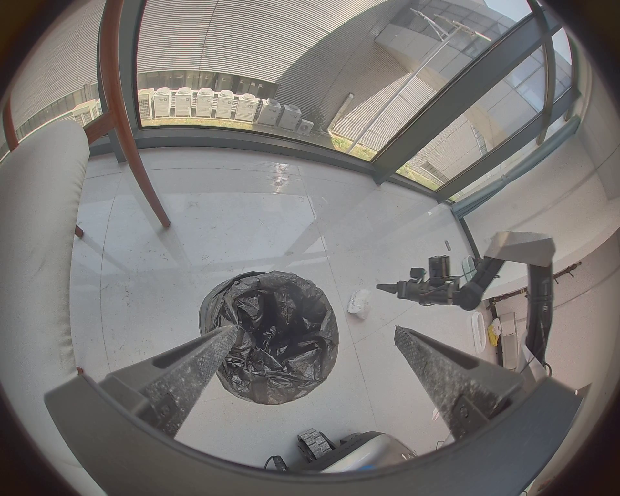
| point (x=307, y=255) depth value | 62.9 cm. |
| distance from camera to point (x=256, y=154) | 71.4 cm. |
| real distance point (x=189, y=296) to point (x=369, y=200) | 100.4 cm. |
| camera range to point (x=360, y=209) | 89.4 cm. |
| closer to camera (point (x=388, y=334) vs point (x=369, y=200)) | Point (x=388, y=334). |
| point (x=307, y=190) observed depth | 77.1 cm. |
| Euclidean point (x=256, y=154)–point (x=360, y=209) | 60.6 cm. |
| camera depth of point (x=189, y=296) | 40.3 cm. |
